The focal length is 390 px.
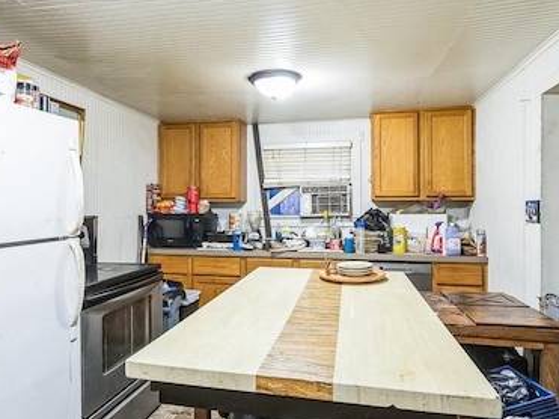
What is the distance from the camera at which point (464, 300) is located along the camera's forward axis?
2.17 m

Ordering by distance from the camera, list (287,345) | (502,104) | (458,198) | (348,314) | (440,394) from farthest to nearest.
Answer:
1. (458,198)
2. (502,104)
3. (348,314)
4. (287,345)
5. (440,394)

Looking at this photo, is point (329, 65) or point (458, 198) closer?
point (329, 65)

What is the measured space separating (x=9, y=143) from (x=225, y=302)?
0.92 m

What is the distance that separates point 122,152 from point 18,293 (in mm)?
2512

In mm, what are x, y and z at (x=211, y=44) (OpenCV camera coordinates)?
(-398, -959, 2264)

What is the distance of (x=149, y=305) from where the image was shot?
2402mm

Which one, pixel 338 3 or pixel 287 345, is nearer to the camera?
pixel 287 345

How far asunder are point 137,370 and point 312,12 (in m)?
1.75

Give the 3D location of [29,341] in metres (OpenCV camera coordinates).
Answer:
(-0.91, 0.48, 1.36)

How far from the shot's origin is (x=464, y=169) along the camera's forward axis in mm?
3621

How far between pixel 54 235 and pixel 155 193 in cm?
272

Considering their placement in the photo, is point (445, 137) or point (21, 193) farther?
point (445, 137)

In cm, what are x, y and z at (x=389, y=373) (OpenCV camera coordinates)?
(23, 34, 80)

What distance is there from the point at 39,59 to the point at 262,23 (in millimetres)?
1529

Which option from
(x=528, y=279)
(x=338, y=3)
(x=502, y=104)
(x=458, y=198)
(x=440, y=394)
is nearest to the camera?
(x=440, y=394)

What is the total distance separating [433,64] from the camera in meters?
2.60

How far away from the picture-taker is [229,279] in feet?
12.5

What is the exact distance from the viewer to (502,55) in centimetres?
247

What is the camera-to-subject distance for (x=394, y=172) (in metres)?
3.82

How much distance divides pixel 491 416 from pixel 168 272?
3585 mm

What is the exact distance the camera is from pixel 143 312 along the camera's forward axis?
7.65ft

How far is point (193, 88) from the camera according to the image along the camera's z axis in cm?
308
